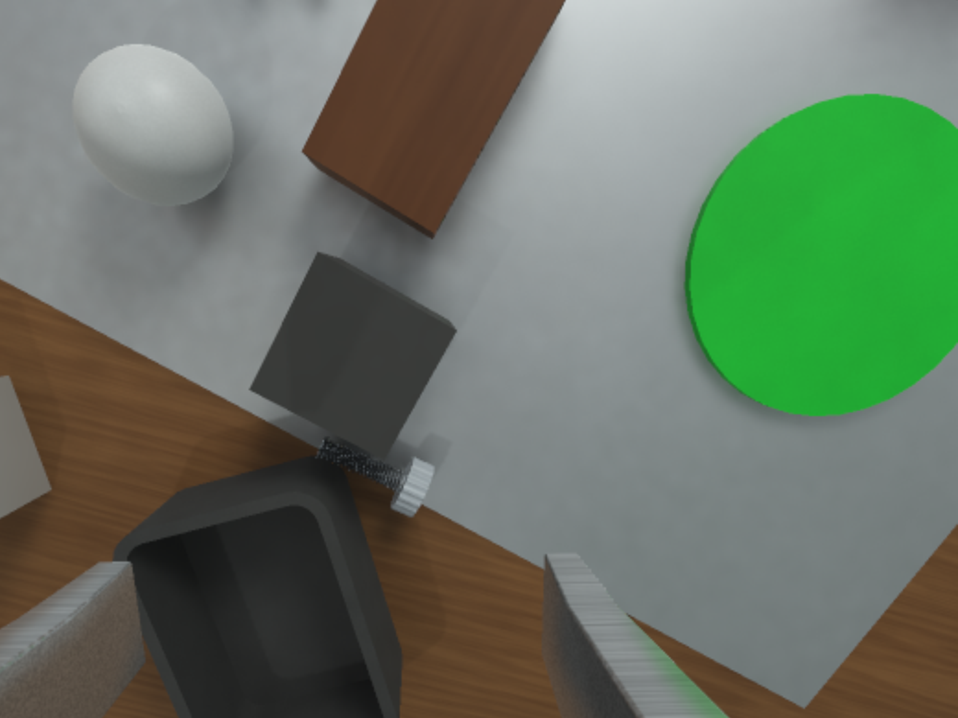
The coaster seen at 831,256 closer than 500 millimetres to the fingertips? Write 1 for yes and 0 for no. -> 1
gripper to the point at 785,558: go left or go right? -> right
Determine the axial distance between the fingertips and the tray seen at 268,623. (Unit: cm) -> 10 centimetres
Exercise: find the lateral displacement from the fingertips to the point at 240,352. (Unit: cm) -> left 5 centimetres
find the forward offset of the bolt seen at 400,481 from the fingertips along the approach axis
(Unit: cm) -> 9 centimetres
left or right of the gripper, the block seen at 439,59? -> right
